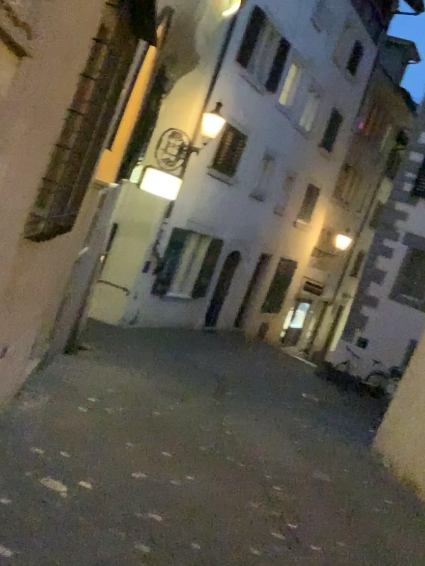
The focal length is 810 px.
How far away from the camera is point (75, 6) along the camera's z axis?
3432 mm

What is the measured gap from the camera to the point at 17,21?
2370mm

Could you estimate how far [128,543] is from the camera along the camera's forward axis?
4.56 m

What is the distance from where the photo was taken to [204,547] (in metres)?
5.07
